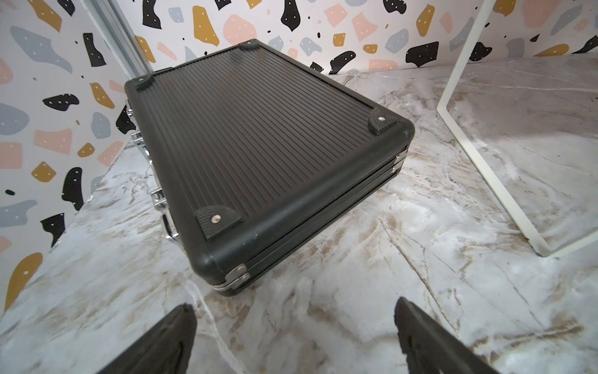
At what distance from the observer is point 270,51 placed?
0.986ft

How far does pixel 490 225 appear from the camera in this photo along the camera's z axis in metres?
0.186

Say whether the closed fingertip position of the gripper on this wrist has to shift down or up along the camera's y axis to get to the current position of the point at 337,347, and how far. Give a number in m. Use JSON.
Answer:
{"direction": "down", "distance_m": 0.046}

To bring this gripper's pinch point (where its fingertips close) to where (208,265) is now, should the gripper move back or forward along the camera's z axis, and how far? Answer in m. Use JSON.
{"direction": "forward", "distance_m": 0.025}

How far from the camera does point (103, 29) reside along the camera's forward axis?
0.326 m

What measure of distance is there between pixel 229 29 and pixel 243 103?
0.238 m

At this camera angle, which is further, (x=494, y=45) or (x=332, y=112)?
(x=494, y=45)

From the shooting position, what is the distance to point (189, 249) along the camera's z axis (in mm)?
124

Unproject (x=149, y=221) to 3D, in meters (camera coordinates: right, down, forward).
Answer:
(-0.150, 0.026, 0.215)

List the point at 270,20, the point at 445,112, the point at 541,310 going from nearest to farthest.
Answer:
1. the point at 541,310
2. the point at 445,112
3. the point at 270,20

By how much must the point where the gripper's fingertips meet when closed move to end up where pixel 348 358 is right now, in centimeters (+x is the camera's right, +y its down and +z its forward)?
(3.5, 5.0, 4.2)

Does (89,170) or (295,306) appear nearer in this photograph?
(295,306)

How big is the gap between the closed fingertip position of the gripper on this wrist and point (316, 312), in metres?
0.068

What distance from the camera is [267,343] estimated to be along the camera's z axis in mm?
145

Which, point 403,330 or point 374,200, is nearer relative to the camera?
point 403,330

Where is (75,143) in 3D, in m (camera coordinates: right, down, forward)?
(-0.313, -0.069, 0.297)

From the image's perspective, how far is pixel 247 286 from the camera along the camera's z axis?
0.161m

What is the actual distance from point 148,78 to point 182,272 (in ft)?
0.777

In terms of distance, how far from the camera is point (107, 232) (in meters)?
0.212

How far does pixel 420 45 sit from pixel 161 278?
20.10 inches

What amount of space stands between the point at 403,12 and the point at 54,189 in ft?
1.857

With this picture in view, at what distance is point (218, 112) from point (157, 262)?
0.144m

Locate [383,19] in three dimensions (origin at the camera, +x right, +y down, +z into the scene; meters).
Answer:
(0.149, -0.278, 0.354)

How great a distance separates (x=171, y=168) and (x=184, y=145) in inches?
1.03

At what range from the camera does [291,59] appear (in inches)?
10.95

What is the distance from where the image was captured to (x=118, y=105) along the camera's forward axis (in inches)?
14.20

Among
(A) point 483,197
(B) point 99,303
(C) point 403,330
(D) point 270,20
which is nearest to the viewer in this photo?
(C) point 403,330
